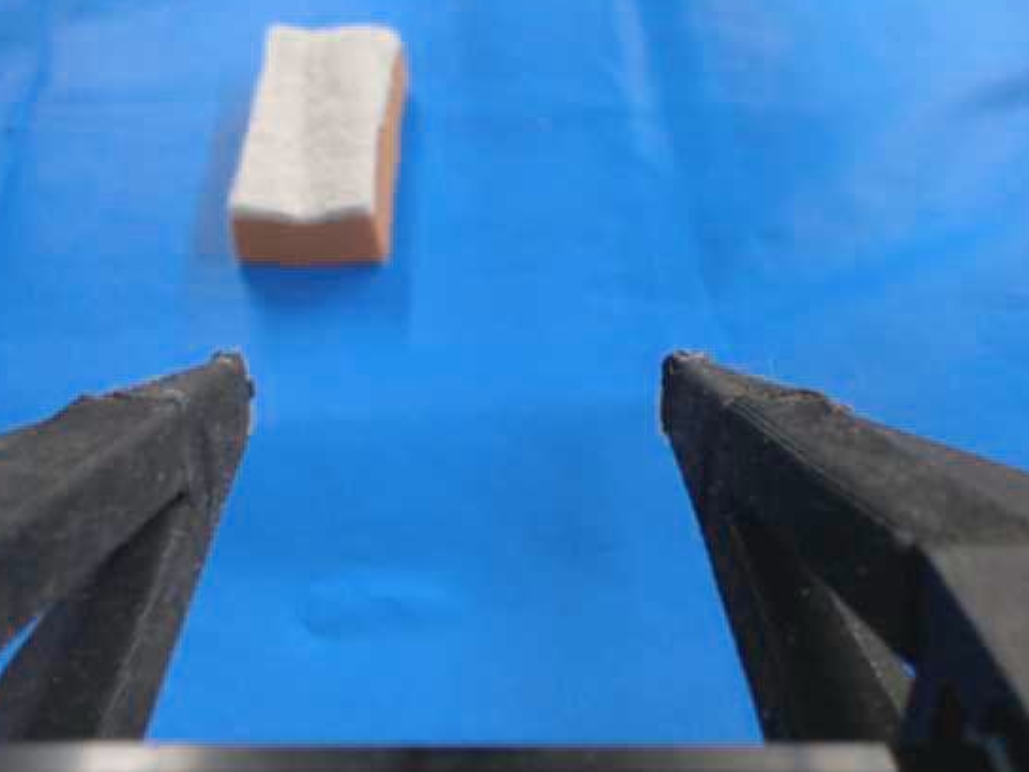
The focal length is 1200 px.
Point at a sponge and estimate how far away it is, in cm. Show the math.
Position in the image: (313, 192)
Endpoints: (247, 137), (397, 152)
Span in pixels = sqrt((397 - 247)**2 + (152 - 137)**2) = 151 px
Real span ~ 6.1 cm
Distance = focal length * real span / span in pixels = 1200 * 6.1 / 151 = 48.5 cm
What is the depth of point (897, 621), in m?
0.093
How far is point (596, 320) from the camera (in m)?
0.441
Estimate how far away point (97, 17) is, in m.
0.574
